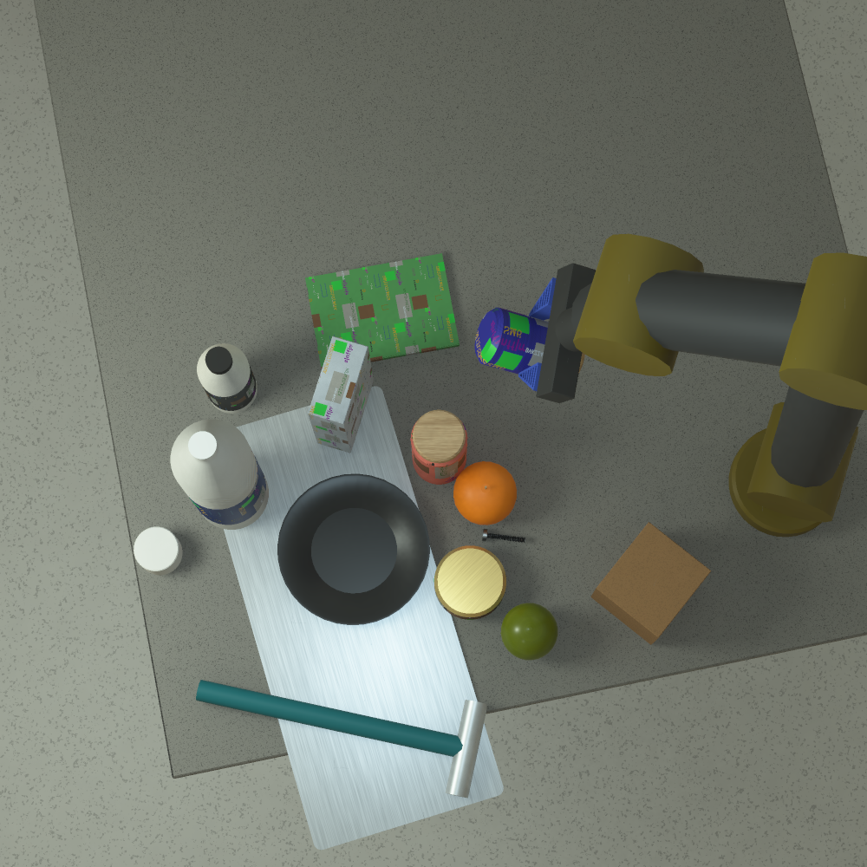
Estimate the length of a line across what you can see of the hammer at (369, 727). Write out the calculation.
Real span: about 33.3 cm
Edges: (196, 691), (476, 750)
Span in the image = sqrt((476 - 196)^2 + (750 - 691)^2) = 286 px
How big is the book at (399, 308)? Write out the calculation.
Real span: about 17.0 cm
Edges: (313, 324), (450, 299)
Span in the image = sqrt((450 - 313)^2 + (324 - 299)^2) = 139 px
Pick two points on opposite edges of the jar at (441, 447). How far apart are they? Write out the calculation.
Real span: about 6.3 cm
Edges: (411, 447), (466, 447)
Span in the image = 466 - 411 = 55 px
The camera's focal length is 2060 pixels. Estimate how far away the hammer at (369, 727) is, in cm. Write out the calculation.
Distance = focal length * real span / span in the image = 2060 * 33.3 / 286 = 239.9 cm
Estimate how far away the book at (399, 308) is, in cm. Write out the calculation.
Distance = focal length * real span / span in the image = 2060 * 17.0 / 139 = 251.9 cm
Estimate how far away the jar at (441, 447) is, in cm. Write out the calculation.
Distance = focal length * real span / span in the image = 2060 * 6.3 / 55 = 236.0 cm
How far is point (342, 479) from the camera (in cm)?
245.6
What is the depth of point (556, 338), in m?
2.129
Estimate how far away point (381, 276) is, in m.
2.514
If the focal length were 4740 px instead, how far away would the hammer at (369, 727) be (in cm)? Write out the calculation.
Distance = focal length * real span / span in the image = 4740 * 33.3 / 286 = 551.9 cm
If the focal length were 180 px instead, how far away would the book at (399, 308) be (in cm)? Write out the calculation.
Distance = focal length * real span / span in the image = 180 * 17.0 / 139 = 22.0 cm
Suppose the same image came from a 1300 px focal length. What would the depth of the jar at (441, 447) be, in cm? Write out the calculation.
Distance = focal length * real span / span in the image = 1300 * 6.3 / 55 = 148.9 cm
